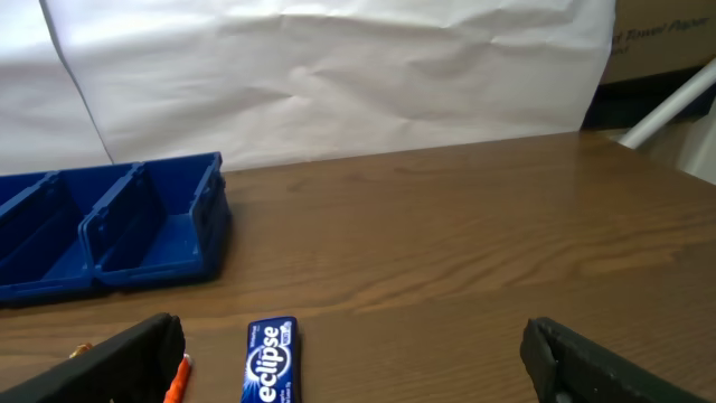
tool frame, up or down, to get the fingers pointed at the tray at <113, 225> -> down
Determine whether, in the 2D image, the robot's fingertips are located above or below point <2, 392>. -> above
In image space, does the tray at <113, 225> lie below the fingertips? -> no
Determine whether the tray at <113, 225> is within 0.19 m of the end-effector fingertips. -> no
